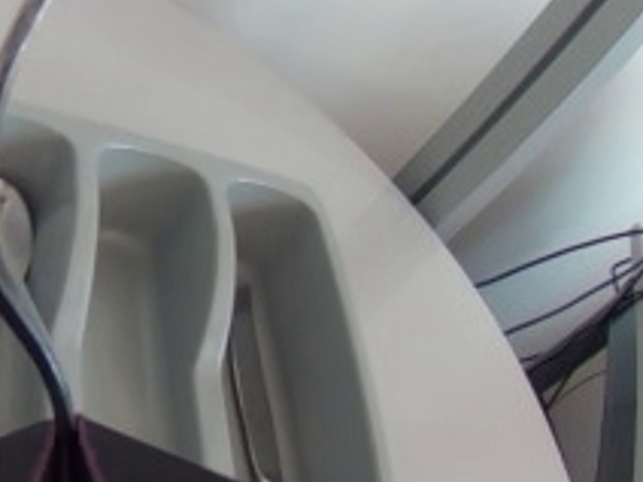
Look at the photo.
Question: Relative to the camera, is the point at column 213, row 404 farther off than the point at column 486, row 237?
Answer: No.

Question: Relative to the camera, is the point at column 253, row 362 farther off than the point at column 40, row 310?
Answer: Yes.

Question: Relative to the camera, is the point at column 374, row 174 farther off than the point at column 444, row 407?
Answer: Yes.

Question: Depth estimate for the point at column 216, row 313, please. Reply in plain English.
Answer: Judging by eye, the point at column 216, row 313 is 0.292 meters from the camera.

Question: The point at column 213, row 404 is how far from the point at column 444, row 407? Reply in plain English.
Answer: Measured in 3D, the distance from the point at column 444, row 407 to the point at column 213, row 404 is 0.196 meters.

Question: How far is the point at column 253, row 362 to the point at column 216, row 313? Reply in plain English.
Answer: The Euclidean distance from the point at column 253, row 362 to the point at column 216, row 313 measures 0.056 meters.

